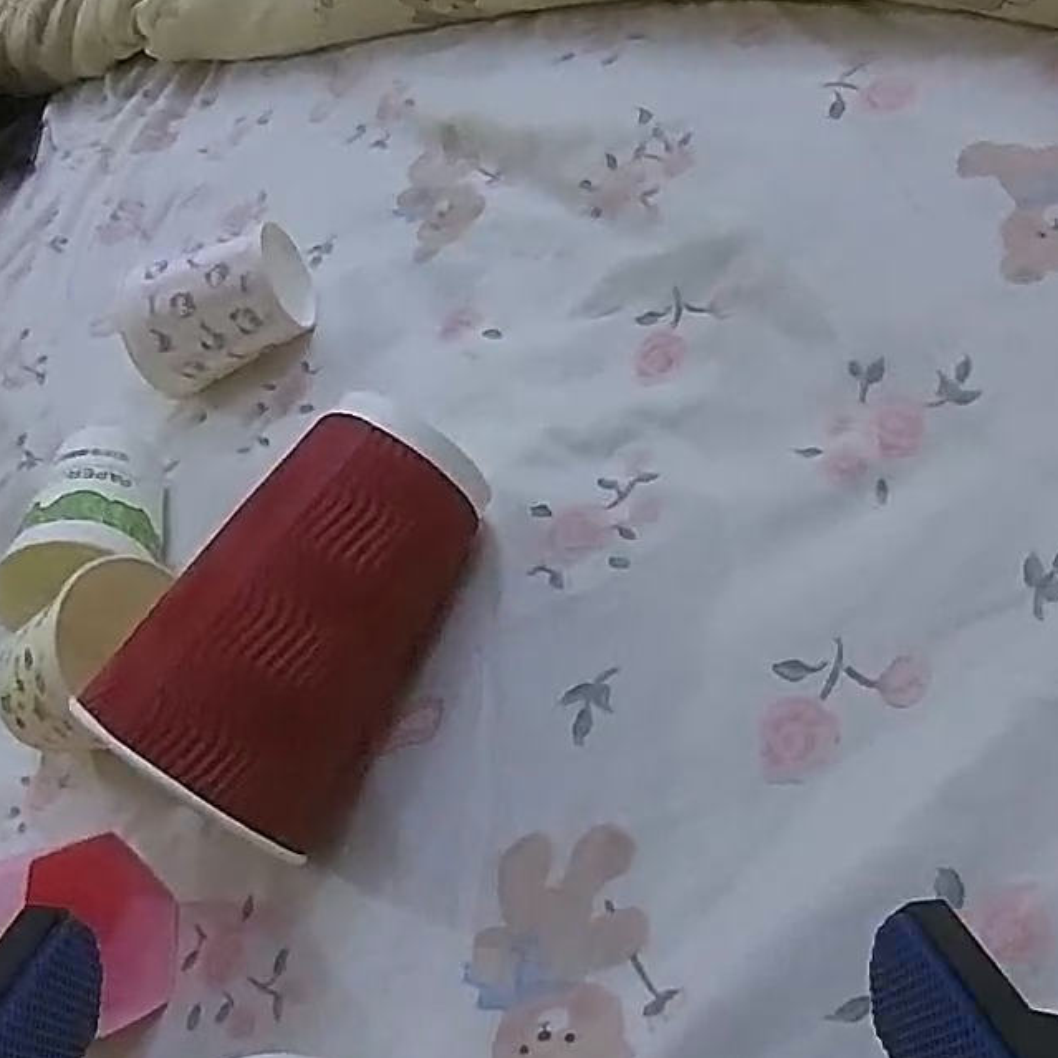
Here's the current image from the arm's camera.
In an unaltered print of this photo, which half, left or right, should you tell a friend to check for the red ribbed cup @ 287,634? left
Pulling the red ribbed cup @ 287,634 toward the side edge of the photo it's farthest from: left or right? right
